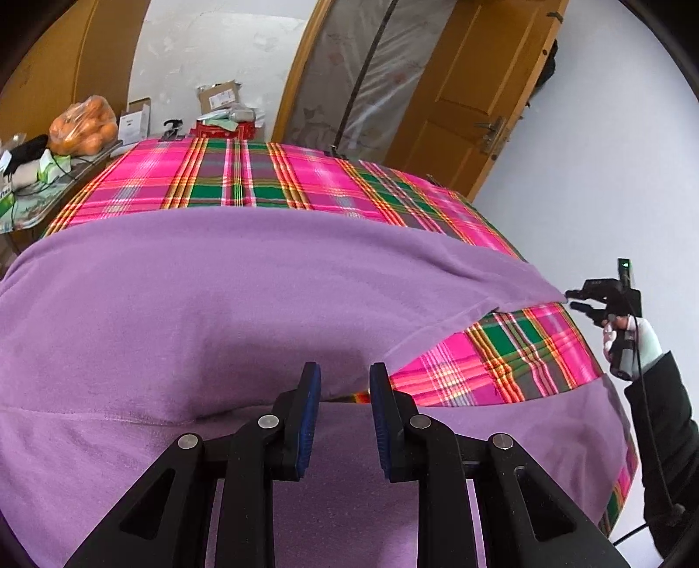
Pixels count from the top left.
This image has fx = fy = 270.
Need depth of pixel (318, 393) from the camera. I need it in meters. 0.106 m
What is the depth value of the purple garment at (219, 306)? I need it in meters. 0.160 m
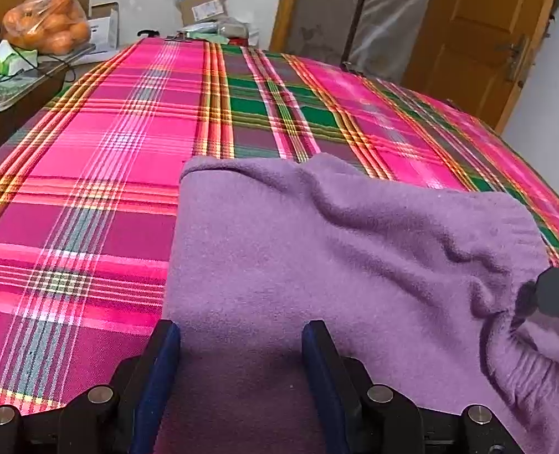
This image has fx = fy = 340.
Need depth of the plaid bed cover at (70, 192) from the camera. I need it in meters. 0.181 m
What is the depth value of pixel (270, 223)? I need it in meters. 0.160 m
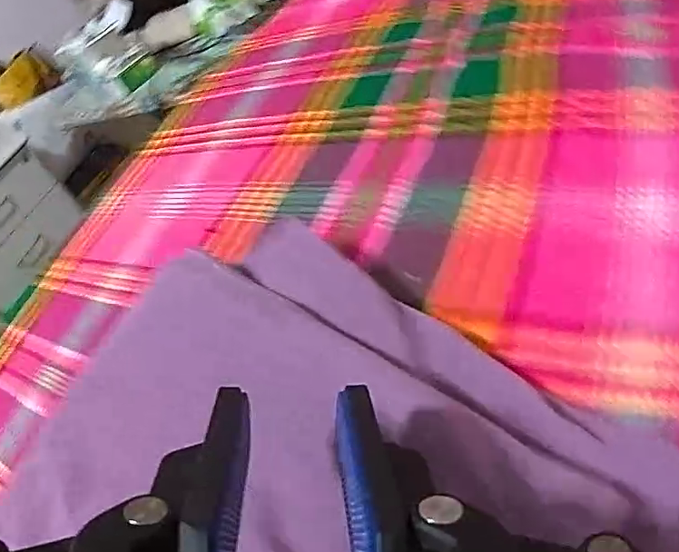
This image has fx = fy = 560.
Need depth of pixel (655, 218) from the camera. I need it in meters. 0.186 m
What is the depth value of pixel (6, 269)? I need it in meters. 1.224 m
